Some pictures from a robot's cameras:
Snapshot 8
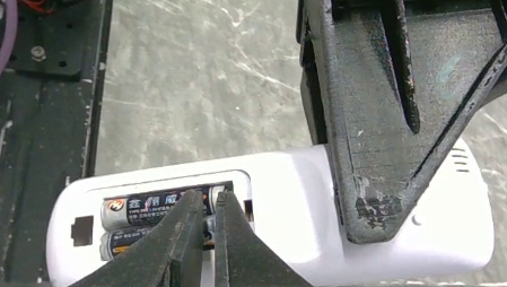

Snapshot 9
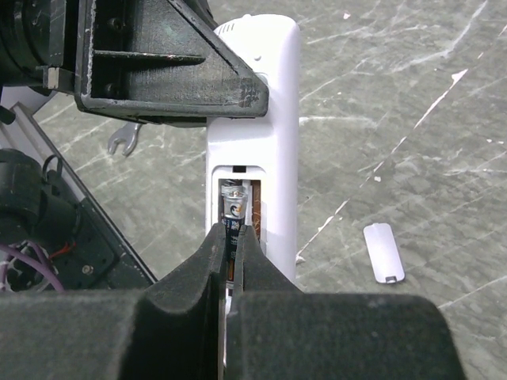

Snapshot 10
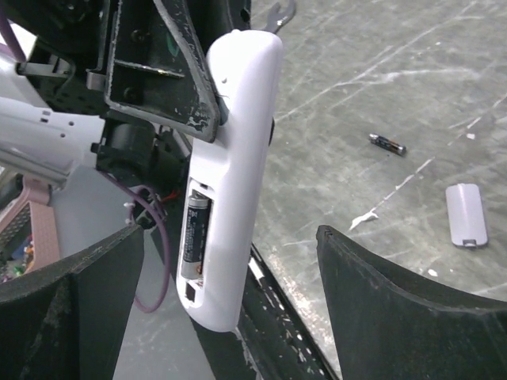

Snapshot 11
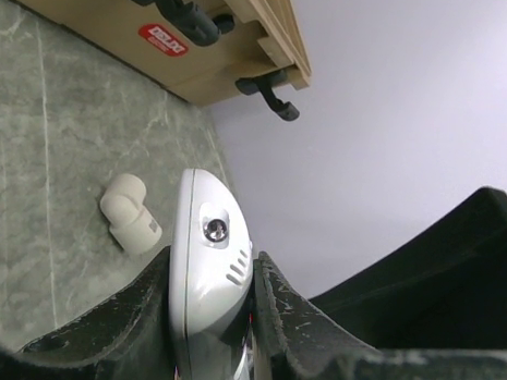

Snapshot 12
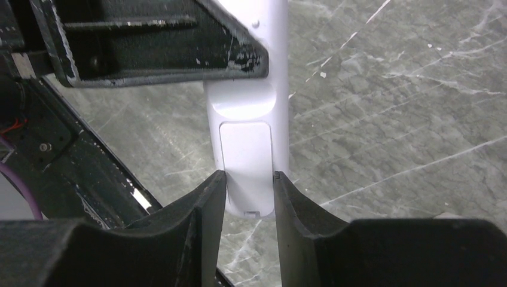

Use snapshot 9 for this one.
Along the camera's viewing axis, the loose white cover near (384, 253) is 34.6 centimeters out.
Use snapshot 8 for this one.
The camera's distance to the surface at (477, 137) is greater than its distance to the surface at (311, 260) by 36.5 centimeters.
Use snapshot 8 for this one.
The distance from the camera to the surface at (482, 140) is 50.8 centimeters.
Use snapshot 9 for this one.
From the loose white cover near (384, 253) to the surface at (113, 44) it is 30.2 centimeters.
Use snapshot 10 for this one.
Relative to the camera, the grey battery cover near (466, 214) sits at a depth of 32.1 centimeters.
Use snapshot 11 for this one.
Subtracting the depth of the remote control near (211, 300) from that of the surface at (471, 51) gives 57.3 centimeters.
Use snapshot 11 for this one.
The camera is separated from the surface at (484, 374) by 3.3 centimeters.
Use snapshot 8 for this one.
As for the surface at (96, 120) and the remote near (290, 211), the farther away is the surface at (96, 120).
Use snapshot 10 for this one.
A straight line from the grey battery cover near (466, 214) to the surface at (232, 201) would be 26.8 centimeters long.
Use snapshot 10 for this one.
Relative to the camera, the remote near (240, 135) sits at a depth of 14.4 centimeters.
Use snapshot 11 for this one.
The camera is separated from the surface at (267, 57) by 54.3 centimeters.
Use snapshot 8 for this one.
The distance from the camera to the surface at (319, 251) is 14.3 centimeters.
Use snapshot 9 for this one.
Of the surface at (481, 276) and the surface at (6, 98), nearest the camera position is the surface at (481, 276).
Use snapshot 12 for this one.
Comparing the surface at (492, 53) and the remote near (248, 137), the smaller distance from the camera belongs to the remote near (248, 137).
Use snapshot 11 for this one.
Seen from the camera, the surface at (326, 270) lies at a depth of 77.2 centimeters.
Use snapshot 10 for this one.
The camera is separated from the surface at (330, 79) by 46.6 centimeters.
